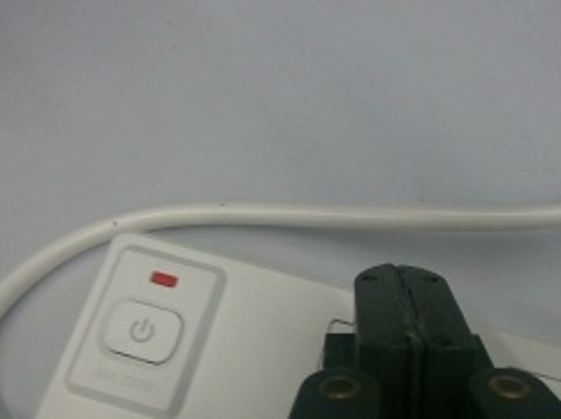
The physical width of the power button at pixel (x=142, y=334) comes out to 1.3 centimetres.
